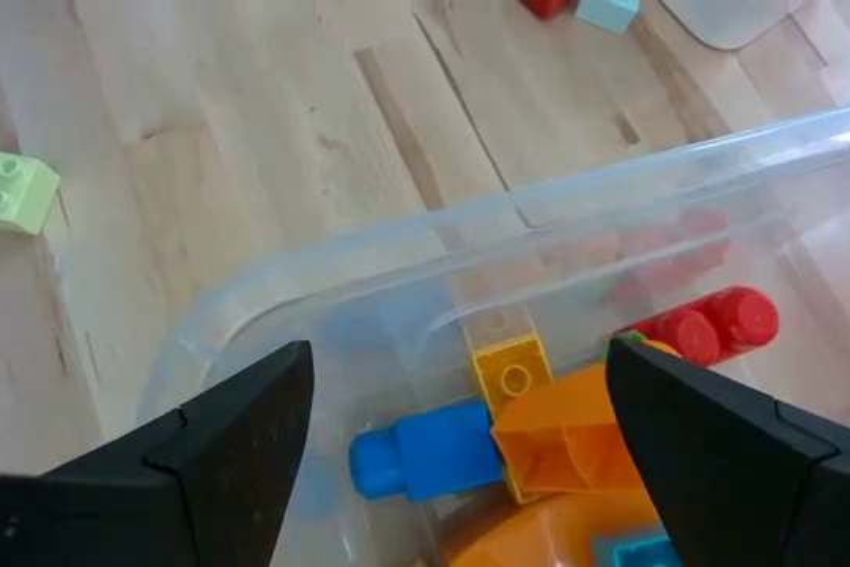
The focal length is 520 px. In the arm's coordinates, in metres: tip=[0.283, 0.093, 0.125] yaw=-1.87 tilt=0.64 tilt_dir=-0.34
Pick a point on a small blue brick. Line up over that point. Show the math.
Small blue brick: pixel (428, 457)
Going straight down, the gripper lands at: (437, 401)
Offset right in the picture ≈ -0.006 m
Offset up in the picture ≈ -0.024 m
Picture right, in the arm's axes = (cos(yaw), sin(yaw)) = (cos(-1.87), sin(-1.87)) = (-0.295, -0.956)
Picture up, in the arm's axes = (-sin(yaw), cos(yaw)) = (0.956, -0.295)
Move = offset right × picture right + offset up × picture up = -0.006 × (-0.295, -0.956) + (-0.024) × (0.956, -0.295) = (-0.021, 0.013) m
New position = tip + move = (0.283, 0.093) + (-0.021, 0.013) = (0.262, 0.106) m
Length of the move = √((-0.021)² + 0.013²) = 0.025 m
Lined up to begin with (within 0.02 m)? 0.025 ≥ 0.02, so no
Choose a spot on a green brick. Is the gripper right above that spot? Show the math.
Green brick: pixel (2, 189)
Going straight down, the gripper lands at: (437, 401)
Offset right in the picture ≈ -0.198 m
Offset up in the picture ≈ 0.090 m
Picture right, in the arm's axes = (cos(yaw), sin(yaw)) = (cos(-1.87), sin(-1.87)) = (-0.295, -0.956)
Picture up, in the arm's axes = (-sin(yaw), cos(yaw)) = (0.956, -0.295)
Move = offset right × picture right + offset up × picture up = -0.198 × (-0.295, -0.956) + 0.090 × (0.956, -0.295) = (0.144, 0.163) m
New position = tip + move = (0.283, 0.093) + (0.144, 0.163) = (0.427, 0.256) m
Length of the move = √(0.144² + 0.163²) = 0.217 m
Lined up (within 0.02 m)? 0.217 ≥ 0.02, so no
